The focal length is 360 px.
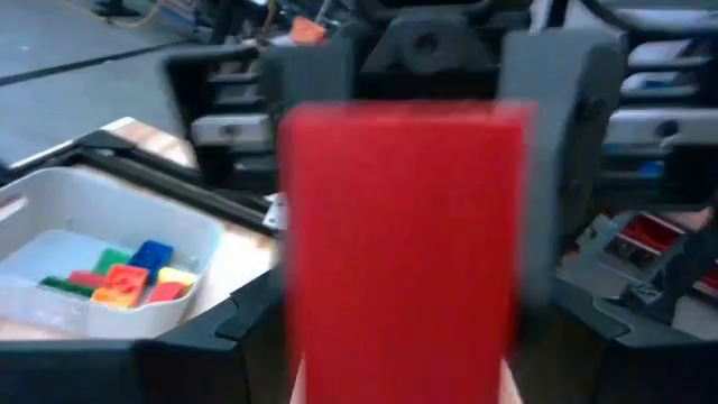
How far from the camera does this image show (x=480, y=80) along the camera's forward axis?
120 millimetres

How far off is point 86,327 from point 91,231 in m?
0.152

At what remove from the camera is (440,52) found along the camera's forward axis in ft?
0.385

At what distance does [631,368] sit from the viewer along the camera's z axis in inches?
2.10

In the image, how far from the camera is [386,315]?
7.0 centimetres

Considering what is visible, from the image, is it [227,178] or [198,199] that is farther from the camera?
[198,199]

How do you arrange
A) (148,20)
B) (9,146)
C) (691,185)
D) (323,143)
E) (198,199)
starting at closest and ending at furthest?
(323,143) < (691,185) < (198,199) < (9,146) < (148,20)

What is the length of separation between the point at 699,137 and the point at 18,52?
10.531ft

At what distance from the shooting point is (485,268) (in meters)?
0.068

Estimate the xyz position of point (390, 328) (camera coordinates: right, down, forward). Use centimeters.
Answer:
(0.6, 2.4, 7.0)

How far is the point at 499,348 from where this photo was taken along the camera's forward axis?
2.80 inches

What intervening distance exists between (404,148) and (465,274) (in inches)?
1.03

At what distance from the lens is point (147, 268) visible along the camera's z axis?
1.327 ft

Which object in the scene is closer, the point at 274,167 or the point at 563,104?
the point at 563,104

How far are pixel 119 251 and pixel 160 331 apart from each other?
0.423 ft

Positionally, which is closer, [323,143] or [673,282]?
[323,143]

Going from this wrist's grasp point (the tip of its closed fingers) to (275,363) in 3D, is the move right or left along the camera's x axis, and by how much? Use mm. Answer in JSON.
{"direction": "left", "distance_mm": 28}

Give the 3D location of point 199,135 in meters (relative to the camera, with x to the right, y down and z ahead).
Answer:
(-0.063, -0.027, 0.139)

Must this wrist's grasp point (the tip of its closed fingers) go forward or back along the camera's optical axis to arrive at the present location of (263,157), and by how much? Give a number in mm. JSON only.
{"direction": "forward", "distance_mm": 45}

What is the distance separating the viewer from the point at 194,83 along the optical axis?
13.5 cm

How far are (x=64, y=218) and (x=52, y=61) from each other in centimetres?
266.6

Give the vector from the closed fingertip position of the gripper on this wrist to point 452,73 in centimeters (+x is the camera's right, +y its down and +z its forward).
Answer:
(2.0, -6.2, 0.9)

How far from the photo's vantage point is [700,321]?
10.226ft

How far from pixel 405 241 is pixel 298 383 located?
3.6 cm

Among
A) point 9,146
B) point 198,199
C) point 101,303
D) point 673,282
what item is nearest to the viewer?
point 101,303

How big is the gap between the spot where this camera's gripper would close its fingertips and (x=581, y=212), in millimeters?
59

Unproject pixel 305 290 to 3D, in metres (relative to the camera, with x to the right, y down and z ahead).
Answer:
(-0.011, 0.016, 0.069)
